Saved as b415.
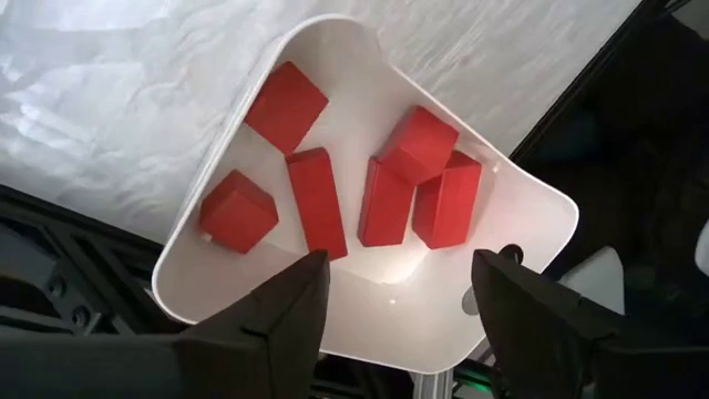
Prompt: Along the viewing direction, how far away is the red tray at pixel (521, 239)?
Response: The camera depth at the red tray at pixel (521, 239) is 8.7in.

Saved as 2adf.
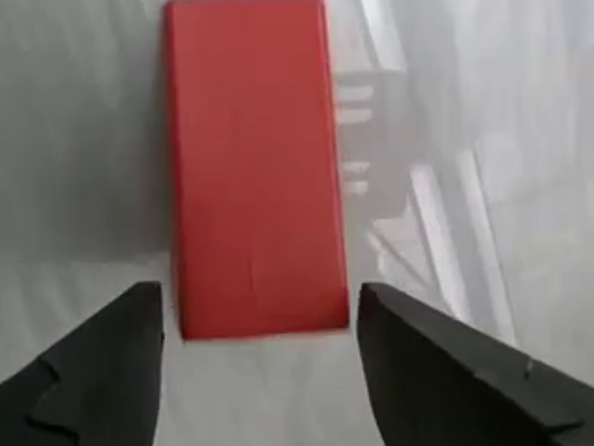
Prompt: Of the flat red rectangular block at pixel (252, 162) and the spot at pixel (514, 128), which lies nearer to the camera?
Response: In the depth comparison of the flat red rectangular block at pixel (252, 162) and the spot at pixel (514, 128), the closer one is the flat red rectangular block at pixel (252, 162).

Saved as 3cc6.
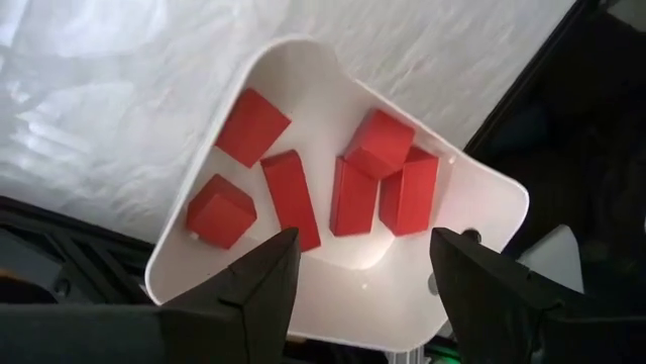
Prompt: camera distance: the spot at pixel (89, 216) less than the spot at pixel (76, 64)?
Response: No.

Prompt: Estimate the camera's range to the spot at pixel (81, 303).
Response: From the lens, the spot at pixel (81, 303) is about 6.7in away.

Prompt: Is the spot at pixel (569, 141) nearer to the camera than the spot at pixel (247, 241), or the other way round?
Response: Looking at the spot at pixel (247, 241) and the spot at pixel (569, 141), the camera sits closer to the spot at pixel (247, 241).

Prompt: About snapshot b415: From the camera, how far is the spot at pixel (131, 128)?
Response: Along the camera's viewing axis, the spot at pixel (131, 128) is 7.3in out.

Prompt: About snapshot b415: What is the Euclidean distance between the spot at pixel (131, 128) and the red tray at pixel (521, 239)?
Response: The segment joining the spot at pixel (131, 128) and the red tray at pixel (521, 239) has a length of 9.1in.

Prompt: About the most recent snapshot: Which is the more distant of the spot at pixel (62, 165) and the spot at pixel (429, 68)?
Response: Ranking the spot at pixel (62, 165) and the spot at pixel (429, 68) by depth, the farther comes out as the spot at pixel (429, 68).

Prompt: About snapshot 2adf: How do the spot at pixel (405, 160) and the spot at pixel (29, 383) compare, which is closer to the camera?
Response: Of the spot at pixel (405, 160) and the spot at pixel (29, 383), the lower depth value goes to the spot at pixel (29, 383).

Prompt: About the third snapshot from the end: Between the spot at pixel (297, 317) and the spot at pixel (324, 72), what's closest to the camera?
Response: Of the spot at pixel (297, 317) and the spot at pixel (324, 72), the lower depth value goes to the spot at pixel (297, 317).

